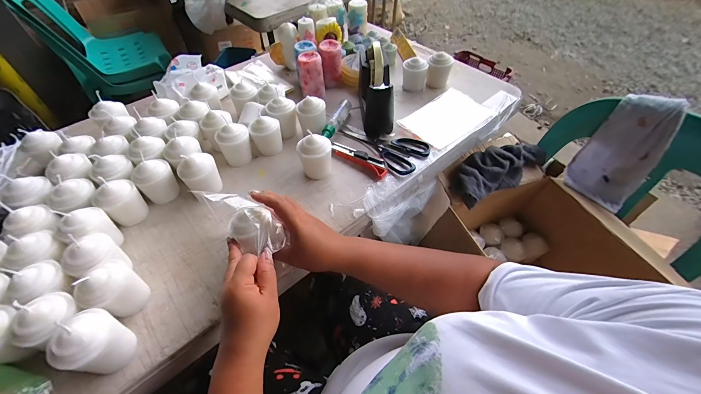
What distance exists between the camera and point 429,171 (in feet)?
1.850

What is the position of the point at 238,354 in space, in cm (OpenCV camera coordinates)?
(-10.9, 15.3, 29.0)

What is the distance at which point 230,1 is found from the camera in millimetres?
1108

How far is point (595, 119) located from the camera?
645mm

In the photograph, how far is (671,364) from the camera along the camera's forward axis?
17.4cm

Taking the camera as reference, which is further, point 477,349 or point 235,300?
point 235,300

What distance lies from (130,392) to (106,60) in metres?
1.670

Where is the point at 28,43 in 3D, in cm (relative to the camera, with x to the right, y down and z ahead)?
(-159.8, -76.3, 148.2)

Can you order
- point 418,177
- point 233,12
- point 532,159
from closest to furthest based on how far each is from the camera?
point 418,177 < point 532,159 < point 233,12

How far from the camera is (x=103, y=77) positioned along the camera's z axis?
128.7 cm

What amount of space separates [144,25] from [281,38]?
1396 millimetres

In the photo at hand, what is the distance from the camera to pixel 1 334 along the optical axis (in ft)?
1.040

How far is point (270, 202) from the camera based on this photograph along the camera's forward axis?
1.255 feet

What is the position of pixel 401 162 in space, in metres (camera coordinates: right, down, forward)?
(0.094, -0.064, 0.550)

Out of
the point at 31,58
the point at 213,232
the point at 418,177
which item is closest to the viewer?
the point at 213,232

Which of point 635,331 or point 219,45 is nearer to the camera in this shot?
point 635,331

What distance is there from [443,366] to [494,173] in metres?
0.496

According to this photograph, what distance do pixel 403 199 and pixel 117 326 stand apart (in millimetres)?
437

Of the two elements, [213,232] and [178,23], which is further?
[178,23]

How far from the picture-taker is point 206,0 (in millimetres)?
1098

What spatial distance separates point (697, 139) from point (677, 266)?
25.2 cm

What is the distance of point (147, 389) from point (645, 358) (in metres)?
0.473

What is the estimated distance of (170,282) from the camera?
0.412 meters
